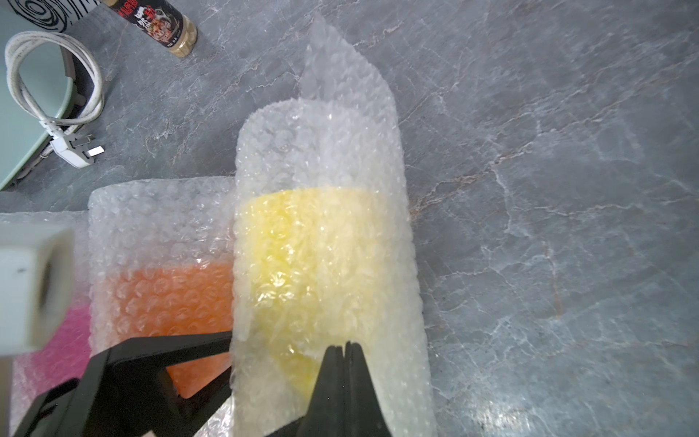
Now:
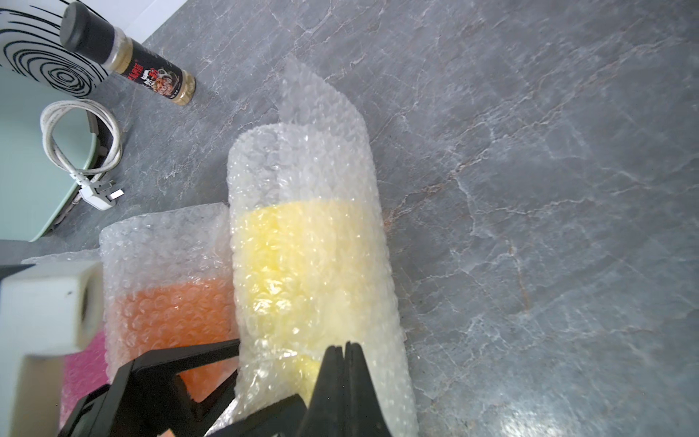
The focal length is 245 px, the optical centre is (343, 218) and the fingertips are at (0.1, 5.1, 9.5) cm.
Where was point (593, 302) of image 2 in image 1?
[629, 313]
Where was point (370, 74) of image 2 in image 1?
[406, 46]
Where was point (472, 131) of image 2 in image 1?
[516, 121]
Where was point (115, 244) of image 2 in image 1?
[110, 210]
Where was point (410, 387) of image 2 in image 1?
[430, 387]
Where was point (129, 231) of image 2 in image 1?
[128, 197]
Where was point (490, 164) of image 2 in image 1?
[533, 159]
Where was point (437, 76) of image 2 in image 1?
[482, 56]
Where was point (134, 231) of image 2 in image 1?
[134, 198]
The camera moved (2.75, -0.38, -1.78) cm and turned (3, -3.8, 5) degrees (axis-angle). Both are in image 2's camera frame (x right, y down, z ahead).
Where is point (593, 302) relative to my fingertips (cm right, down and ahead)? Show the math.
Same point in image 1: (629, 313)
Lens distortion: small
With the camera's turn undone = (629, 313) rotated by (-3, 3.8, -5) degrees = (686, 308)
Parallax in x = 686 - 593 = 93 px
Pixels from centre = 686 - 343 = 343 px
Depth = (focal length * move right - pixels from centre * move ahead) / parallax = (245 * 2.75 - 343 * (-1.78)) / 93 = (673.75 - (-610.54)) / 93 = 1284.29 / 93 = 13.8 cm
Right of the camera ~ 14.1 cm
Down from the camera ~ 4.5 cm
Offset = (right, down, depth) - fingertips = (14.1, 4.5, 13.8) - (0.1, 5.1, 9.5) = (14.0, -0.6, 4.3) cm
Is that point where the fingertips would close? no
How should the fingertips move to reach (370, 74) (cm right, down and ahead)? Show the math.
Same point in image 1: (406, 46)
Lens distortion: small
With the camera's turn undone = (406, 46) rotated by (-3, 3.8, -5) degrees = (407, 56)
Parallax in x = 407 - 370 = 37 px
Pixels from centre = 407 - 343 = 64 px
Depth = (focal length * move right - pixels from centre * move ahead) / parallax = (245 * 2.75 - 64 * (-1.78)) / 37 = (673.75 - (-113.92)) / 37 = 787.67 / 37 = 21.3 cm
Right of the camera ~ 2.4 cm
Down from the camera ~ -11.7 cm
Offset = (right, down, depth) - fingertips = (2.4, -11.7, 21.3) - (0.1, 5.1, 9.5) = (2.3, -16.8, 11.8) cm
Is that point where the fingertips would close? no
